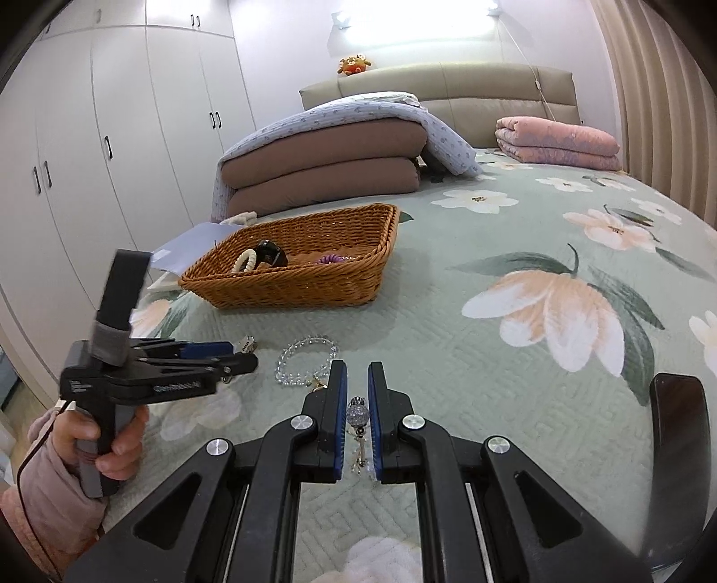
which is nearer, the spot at pixel x=499, y=91 or the spot at pixel x=140, y=332
Tell me briefly.
Answer:
The spot at pixel x=140, y=332, by the look of it.
How far is the spot at pixel x=499, y=91 away from the spot at pixel x=140, y=332? Tell me briefly.
Answer:
About 1991 mm, straight-line.
How far is the spot at pixel x=395, y=350 from me, looking through this camera? Tell me briefly.
Answer:
Somewhere near 231 mm.
Which one is closer to the lens, the spot at pixel x=312, y=231 or the spot at pixel x=326, y=68, in this image? Answer in a sentence.
Answer:
The spot at pixel x=312, y=231 is closer to the camera.
How far does the spot at pixel x=354, y=350 lie from the point of view of this shot? Tell me briefly.
Answer:
About 242 mm.
What's the depth of the spot at pixel x=545, y=318 in this frame? Answer in a sentence.
Answer:
It's roughly 216 mm from the lens.
